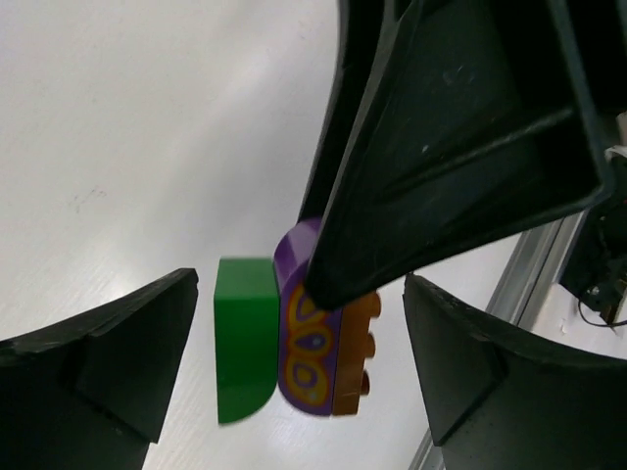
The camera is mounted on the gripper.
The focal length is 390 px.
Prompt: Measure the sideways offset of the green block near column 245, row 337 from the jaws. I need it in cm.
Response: 1.4cm to the left

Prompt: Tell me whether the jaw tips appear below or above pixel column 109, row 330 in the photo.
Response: above

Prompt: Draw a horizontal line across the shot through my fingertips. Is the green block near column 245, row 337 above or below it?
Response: below

